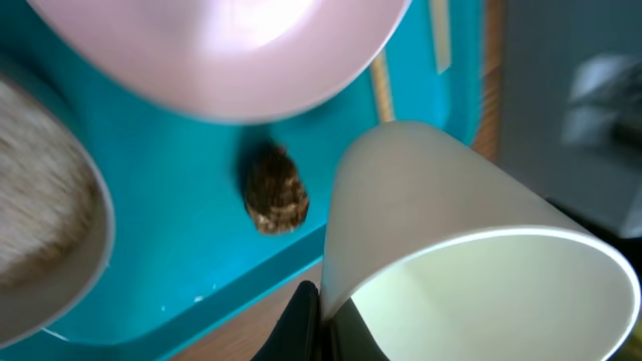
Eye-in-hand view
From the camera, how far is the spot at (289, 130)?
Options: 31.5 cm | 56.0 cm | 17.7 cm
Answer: 17.7 cm
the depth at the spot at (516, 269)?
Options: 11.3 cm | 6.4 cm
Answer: 11.3 cm
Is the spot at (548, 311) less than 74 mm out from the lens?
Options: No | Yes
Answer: No
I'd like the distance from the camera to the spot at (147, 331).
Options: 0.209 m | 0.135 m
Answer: 0.209 m
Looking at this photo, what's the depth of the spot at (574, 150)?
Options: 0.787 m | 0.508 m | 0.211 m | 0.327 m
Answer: 0.211 m
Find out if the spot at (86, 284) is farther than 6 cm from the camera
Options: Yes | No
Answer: Yes
